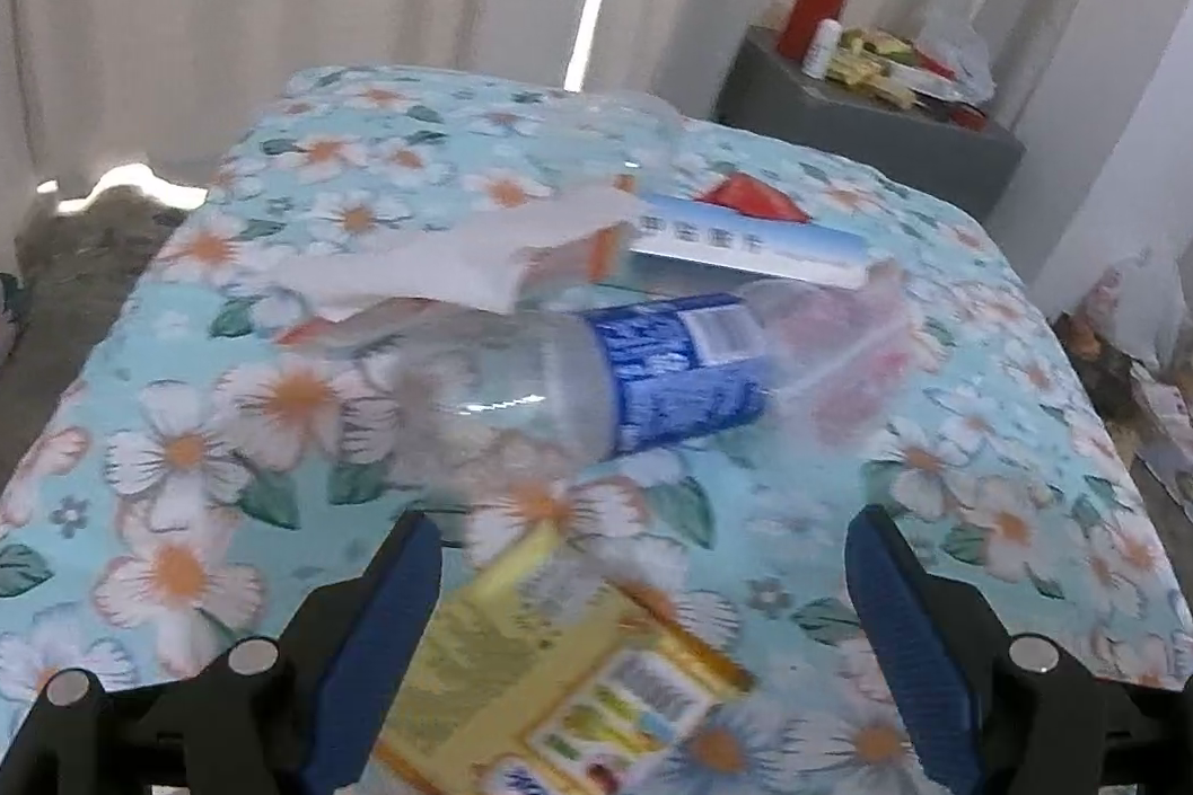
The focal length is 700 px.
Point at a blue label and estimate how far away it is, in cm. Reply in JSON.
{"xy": [689, 363], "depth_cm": 26.6}
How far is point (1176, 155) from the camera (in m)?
1.172
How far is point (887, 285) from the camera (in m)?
0.331
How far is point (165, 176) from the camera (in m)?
1.079
